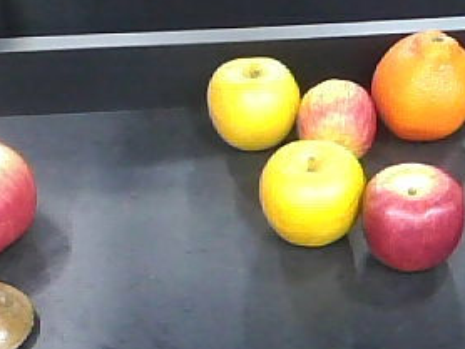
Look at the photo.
gripper aperture needed for the dark red apple at <412, 201>?
[A] 7.3 cm [B] 13.3 cm
A
I'd like to know the width of the orange at <424, 89>.
[A] 16.2 cm [B] 9.0 cm
B
What is the depth value of the orange at <424, 89>?
[A] 34.9 cm [B] 69.4 cm
B
